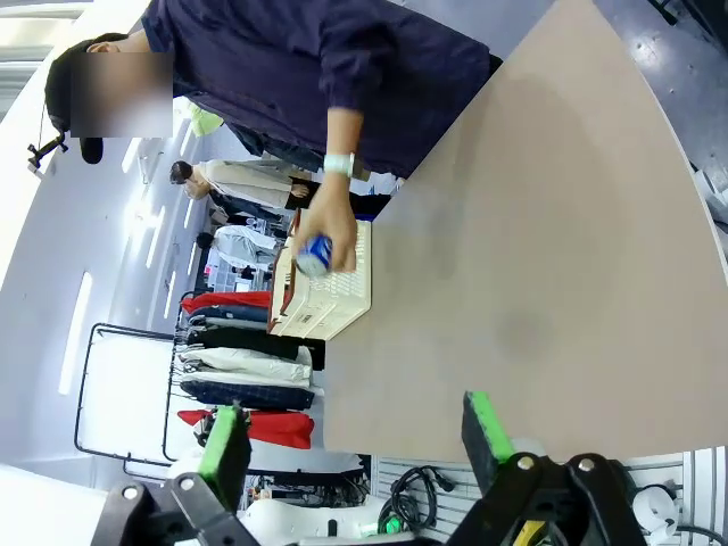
- Where along the depth axis is the spot at pixel <565, 242>, counting from the camera? Measure in centimeters. No need to be exact.
- about 44 centimeters
- Not the pixel distance, the real one: how far is the spot at pixel <507, 261> from the spot at pixel <105, 232>? Measure in centimeters. No need to be exact.
- about 422 centimeters
- Give me the range from the camera to the spot at pixel <507, 261>. Measure in centimeters. No need to be exact.
- about 54 centimeters
- Camera distance of the spot at pixel <345, 164>? Measure in centimeters. No need to be exact.
- about 62 centimeters
- Let me know the depth of the spot at pixel <286, 382>. Measure in centimeters. No need to be exact.
- about 218 centimeters
- How far is the spot at pixel <362, 151> from where the picture was taken? Measure in centimeters. No need to be exact.
- about 84 centimeters
- The spot at pixel <105, 232> closer than the spot at pixel <437, 438>? Return a boolean.
- false
